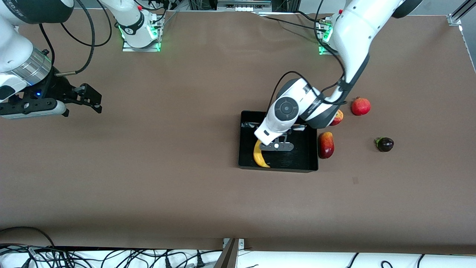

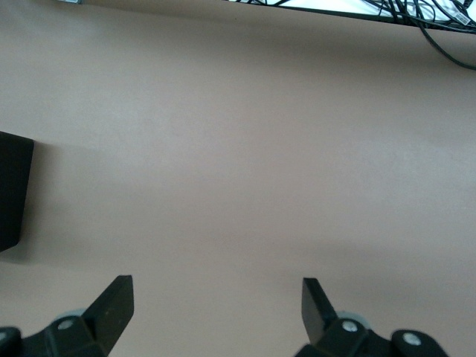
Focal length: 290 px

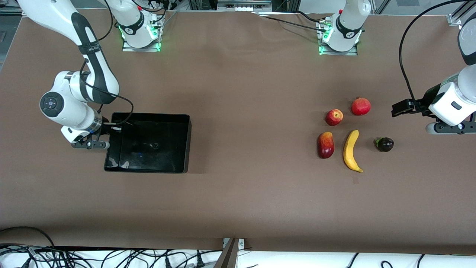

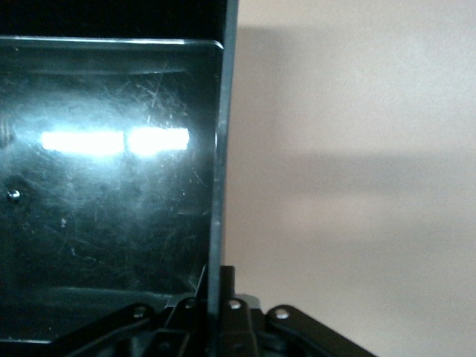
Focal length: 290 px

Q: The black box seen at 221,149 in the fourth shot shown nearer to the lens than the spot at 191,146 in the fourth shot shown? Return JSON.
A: {"result": true}
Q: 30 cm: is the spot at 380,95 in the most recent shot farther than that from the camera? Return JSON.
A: {"result": false}
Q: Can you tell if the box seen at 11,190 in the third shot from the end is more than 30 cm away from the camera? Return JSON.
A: {"result": true}
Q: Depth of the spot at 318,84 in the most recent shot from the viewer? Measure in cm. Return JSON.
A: {"result_cm": 19.8}
